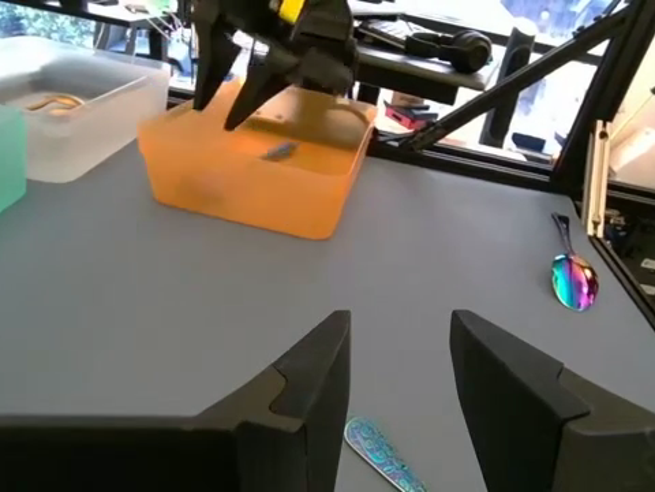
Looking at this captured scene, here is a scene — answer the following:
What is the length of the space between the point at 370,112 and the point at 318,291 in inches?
11.81

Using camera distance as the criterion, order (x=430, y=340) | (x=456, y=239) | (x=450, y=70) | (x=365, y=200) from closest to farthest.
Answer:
(x=430, y=340) < (x=456, y=239) < (x=365, y=200) < (x=450, y=70)

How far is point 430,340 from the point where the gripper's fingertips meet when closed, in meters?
0.212

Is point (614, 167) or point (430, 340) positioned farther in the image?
point (614, 167)

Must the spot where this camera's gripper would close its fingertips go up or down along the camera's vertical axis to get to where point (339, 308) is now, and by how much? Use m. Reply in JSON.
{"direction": "down", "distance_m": 0.025}

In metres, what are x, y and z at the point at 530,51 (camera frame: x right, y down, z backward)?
(1.023, -0.982, -2.160)

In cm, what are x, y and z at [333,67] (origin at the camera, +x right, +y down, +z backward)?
(0.6, -14.2, -35.3)

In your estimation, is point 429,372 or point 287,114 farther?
point 287,114

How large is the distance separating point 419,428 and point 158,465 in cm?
23.5

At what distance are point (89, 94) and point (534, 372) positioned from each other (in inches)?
26.31

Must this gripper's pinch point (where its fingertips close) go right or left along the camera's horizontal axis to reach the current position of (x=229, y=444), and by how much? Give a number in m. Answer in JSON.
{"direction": "left", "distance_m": 0.026}

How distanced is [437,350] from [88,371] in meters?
0.213

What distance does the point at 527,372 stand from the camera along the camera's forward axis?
0.070 m

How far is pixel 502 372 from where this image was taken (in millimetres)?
73

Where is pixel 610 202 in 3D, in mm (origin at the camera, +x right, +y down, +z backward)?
(392, -60, -583)

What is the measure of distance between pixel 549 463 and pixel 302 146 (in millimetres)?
543

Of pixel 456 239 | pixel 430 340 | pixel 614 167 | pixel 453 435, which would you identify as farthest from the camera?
pixel 614 167

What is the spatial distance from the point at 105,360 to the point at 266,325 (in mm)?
95

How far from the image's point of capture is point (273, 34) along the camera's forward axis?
14.48 inches

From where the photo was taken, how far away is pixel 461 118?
0.560m

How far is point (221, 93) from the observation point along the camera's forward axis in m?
0.501

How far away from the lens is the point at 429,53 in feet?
3.152

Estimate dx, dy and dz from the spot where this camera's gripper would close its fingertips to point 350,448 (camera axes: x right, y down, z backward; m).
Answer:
(-0.006, 0.086, -0.122)

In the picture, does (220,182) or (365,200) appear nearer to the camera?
(220,182)

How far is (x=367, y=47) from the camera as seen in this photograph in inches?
39.01

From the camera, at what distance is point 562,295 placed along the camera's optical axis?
1.215ft

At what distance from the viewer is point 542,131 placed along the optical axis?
10.299 ft
